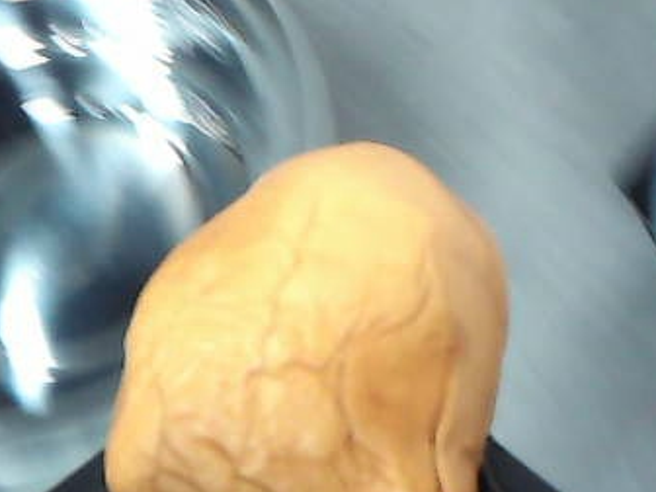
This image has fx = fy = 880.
Which sits in front relative to the camera, the surface at <127, 451> or the surface at <127, 47>?
=> The surface at <127, 451>
Tell me whether the surface at <57, 168> is closer to the camera than the surface at <340, 403>. (yes/no)
=> No
How far into the scene is the surface at <65, 360>, counting from the camera? Write numbers in words.
=> Thirty-nine centimetres
the depth at the surface at <69, 86>? Write numbers in words.
=> Forty-two centimetres
